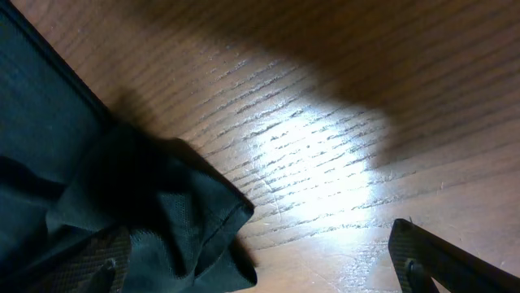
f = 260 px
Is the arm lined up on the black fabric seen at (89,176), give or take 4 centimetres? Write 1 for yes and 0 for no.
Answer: 0
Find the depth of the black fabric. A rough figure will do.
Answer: 12 centimetres
